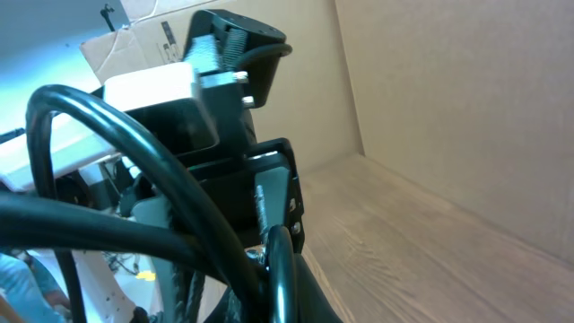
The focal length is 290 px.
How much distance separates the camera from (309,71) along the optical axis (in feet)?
3.407

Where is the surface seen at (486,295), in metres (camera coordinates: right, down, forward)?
(0.350, 0.235, 0.500)

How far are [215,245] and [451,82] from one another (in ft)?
2.198

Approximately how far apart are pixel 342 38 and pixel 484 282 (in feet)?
2.524

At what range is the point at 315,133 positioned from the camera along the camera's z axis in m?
1.120

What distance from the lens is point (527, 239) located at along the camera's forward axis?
0.567 metres

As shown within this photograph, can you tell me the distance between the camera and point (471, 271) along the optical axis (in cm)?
55.1

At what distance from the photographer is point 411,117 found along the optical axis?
0.768 meters

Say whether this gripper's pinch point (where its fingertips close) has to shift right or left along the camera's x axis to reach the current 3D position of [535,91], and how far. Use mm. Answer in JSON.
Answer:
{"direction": "right", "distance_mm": 397}

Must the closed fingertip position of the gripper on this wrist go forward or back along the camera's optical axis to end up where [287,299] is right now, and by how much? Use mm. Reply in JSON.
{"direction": "back", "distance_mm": 30}

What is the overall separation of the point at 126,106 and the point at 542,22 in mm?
554

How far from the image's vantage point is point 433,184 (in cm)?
78.0

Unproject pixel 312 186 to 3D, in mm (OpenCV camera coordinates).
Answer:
(100, 93, 1051)

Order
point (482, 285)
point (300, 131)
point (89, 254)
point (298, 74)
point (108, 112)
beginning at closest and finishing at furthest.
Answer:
point (108, 112) → point (89, 254) → point (482, 285) → point (298, 74) → point (300, 131)

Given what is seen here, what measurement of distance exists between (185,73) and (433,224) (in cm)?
71.3

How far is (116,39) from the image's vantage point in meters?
0.868

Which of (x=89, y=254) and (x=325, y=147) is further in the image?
(x=325, y=147)

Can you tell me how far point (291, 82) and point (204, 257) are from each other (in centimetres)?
101.2

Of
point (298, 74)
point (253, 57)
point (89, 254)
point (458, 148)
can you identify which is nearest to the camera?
point (253, 57)

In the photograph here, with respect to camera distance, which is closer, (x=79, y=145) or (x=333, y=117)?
(x=79, y=145)

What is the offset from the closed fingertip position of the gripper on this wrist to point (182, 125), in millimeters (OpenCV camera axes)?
(-49, -52, 45)

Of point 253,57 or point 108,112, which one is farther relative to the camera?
point 253,57

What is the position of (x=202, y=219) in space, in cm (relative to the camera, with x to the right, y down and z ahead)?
(-1.9, 1.4, 6.7)

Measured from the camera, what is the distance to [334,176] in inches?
41.80

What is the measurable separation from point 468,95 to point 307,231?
0.511 m

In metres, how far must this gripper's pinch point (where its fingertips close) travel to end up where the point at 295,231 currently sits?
0.086

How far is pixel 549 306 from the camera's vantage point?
0.458 m
